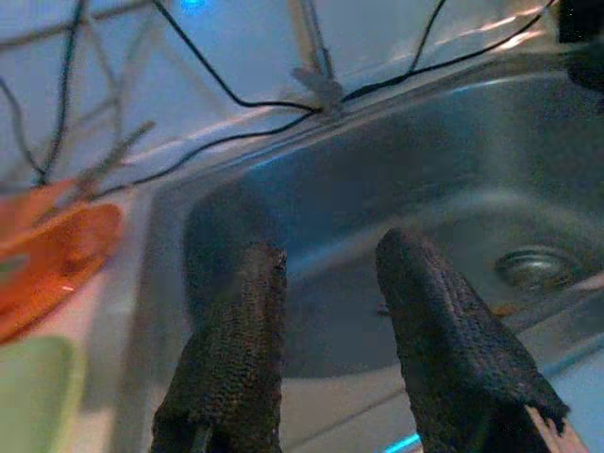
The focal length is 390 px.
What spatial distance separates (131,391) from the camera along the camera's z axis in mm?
189

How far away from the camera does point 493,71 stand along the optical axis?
492 mm

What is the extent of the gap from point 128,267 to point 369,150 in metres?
0.322

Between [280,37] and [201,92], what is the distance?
4.95 inches

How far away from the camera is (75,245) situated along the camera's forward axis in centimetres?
33.0

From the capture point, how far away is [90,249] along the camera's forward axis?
1.115ft

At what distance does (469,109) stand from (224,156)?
32.5 centimetres

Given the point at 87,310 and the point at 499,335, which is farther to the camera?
the point at 87,310

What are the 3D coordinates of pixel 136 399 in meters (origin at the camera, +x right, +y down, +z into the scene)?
(-0.082, 0.082, 0.183)

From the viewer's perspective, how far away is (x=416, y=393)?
0.074 m

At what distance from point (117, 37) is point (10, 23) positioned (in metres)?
0.097

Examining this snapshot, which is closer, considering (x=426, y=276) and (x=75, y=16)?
(x=426, y=276)

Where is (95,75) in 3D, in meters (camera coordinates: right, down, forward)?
(-0.245, -0.183, 0.438)

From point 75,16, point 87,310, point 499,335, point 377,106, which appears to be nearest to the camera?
point 499,335

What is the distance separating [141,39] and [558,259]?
554 mm

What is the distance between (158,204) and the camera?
1.362 feet

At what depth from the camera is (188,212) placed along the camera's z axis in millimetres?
388

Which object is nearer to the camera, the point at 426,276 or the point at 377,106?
the point at 426,276

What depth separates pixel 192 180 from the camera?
45.3 cm

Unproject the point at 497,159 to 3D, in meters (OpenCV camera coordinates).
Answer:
(0.258, -0.098, 0.503)

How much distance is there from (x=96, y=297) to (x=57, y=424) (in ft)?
0.402

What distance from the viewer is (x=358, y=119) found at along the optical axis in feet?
1.585

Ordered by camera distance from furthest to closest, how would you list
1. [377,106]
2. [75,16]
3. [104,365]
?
1. [377,106]
2. [75,16]
3. [104,365]
